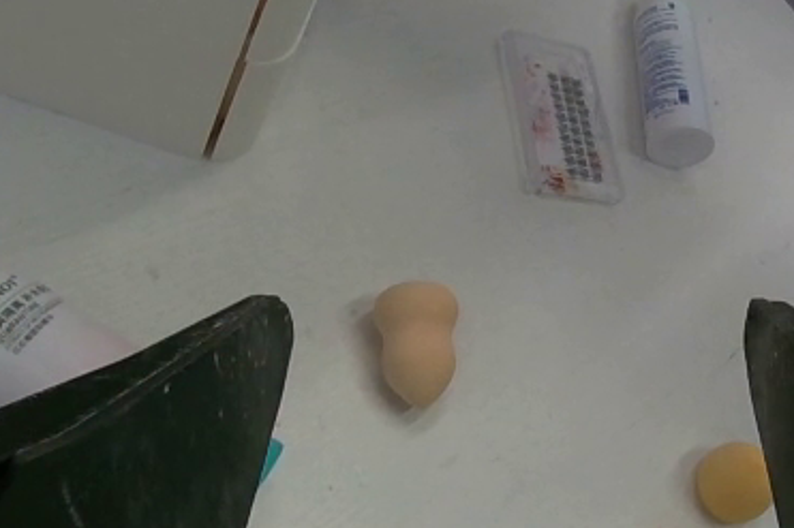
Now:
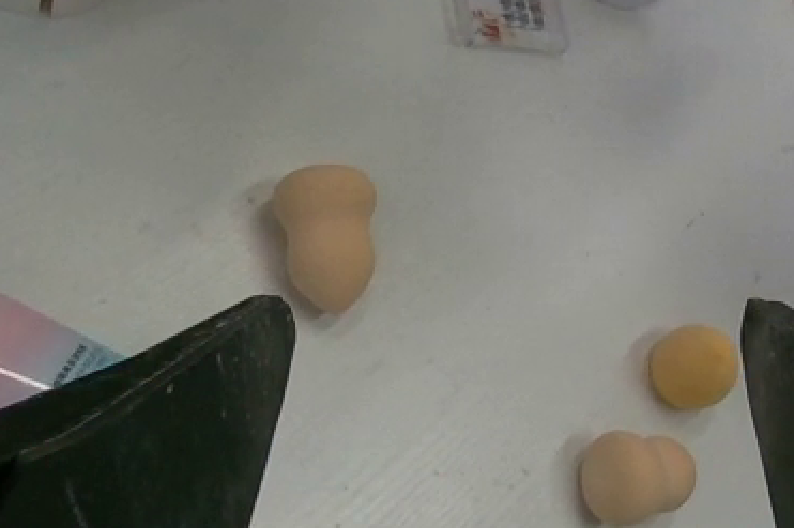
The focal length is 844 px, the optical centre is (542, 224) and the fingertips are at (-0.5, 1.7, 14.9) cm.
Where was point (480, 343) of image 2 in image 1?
[542, 446]
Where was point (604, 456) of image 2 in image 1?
out of view
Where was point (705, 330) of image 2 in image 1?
[745, 446]
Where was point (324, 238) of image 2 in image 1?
[414, 341]
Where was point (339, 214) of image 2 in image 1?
[427, 322]
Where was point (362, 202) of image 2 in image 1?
[447, 313]
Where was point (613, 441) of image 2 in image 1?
out of view
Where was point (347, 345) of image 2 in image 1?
[428, 439]
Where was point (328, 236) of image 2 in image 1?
[417, 340]
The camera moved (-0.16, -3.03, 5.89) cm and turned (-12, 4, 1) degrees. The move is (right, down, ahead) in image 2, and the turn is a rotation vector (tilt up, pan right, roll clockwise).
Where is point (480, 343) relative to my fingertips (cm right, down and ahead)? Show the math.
In image 1: (542, 446)
Lens distortion: small
With the camera's turn undone = (542, 446) rotated by (12, -4, -1) degrees = (486, 265)
Parallax in y = 265 - 343 = -78 px
Pixels from centre = 265 - 224 = 41 px
Depth = (focal length * move down - pixels from centre * move ahead) / parallax = (844 * (-3.03) - 41 * 5.89) / (-78) = (-2557.32 - 241.49) / (-78) = -2798.81 / (-78) = 35.9 cm
Right of the camera = (x - centre x) * depth / focal length = (480 - 542) * 35.9 / 844 = -2.6 cm
Down from the camera = (y - centre y) * depth / focal length = (343 - 224) * 35.9 / 844 = 5.1 cm
From the fingertips = (right, down, depth) - fingertips = (-2.6, 5.1, 35.9) - (-0.5, 1.7, 14.9) = (-2.1, 3.4, 21.0) cm
Between the fingers? no
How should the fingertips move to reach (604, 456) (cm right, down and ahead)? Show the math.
In image 1: out of view, so can't triangulate
Depth by eye ~ 35.5 cm
Right of the camera = (x - centre x) * depth / focal length = (604 - 542) * 35.5 / 844 = 2.6 cm
Down from the camera = (y - centre y) * depth / focal length = (456 - 224) * 35.5 / 844 = 9.8 cm
From the fingertips = (right, down, depth) - fingertips = (2.6, 9.8, 35.5) - (-0.5, 1.7, 14.9) = (3.1, 8.1, 20.6) cm
Between the fingers? no
